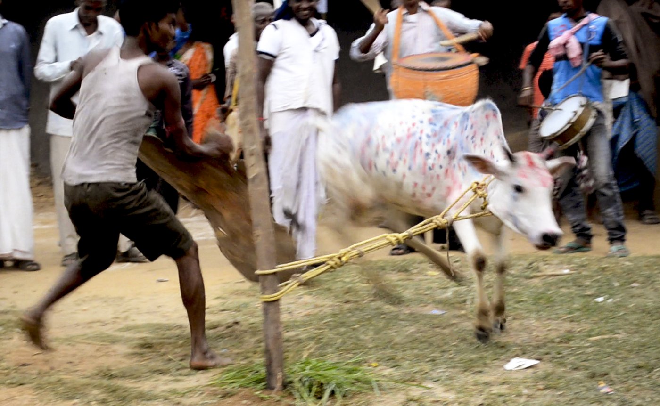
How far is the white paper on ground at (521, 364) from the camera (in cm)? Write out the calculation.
Opposite edges: (503, 366), (540, 361)
Physical span ≈ 17.7 cm
Apparent span = √((540 - 503)² + (366 - 361)²) = 37 px
Focal length ≈ 880 px
Depth = focal length · physical span / apparent span = 880 · 17.7 / 37 = 421.0 cm
